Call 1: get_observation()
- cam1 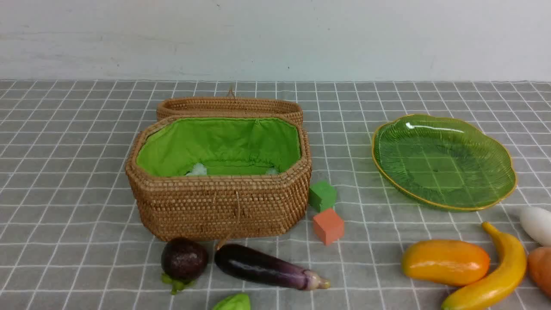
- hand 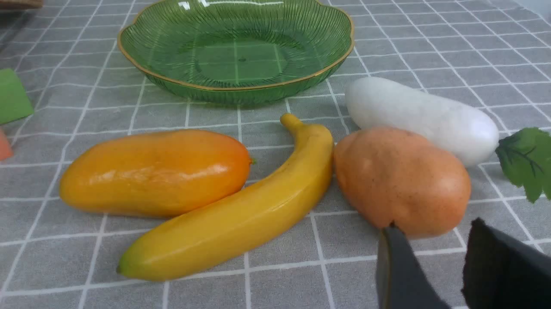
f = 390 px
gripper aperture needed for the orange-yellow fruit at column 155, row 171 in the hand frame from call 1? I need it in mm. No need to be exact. Approximately 57 millimeters
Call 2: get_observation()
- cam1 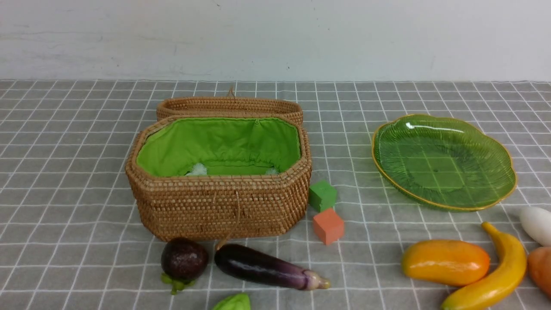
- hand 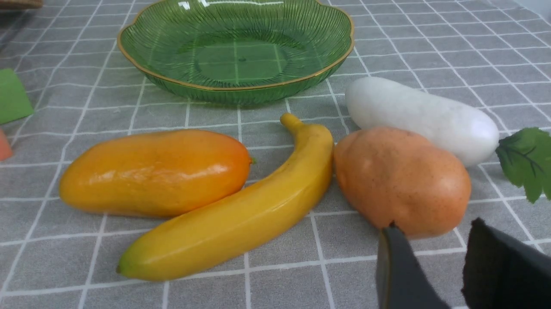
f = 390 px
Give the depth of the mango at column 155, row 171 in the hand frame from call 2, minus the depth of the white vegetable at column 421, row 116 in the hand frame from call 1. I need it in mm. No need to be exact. -50 millimeters
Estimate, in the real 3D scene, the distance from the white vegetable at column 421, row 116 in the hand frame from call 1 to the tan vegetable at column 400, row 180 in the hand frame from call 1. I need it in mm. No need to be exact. Approximately 86 millimeters
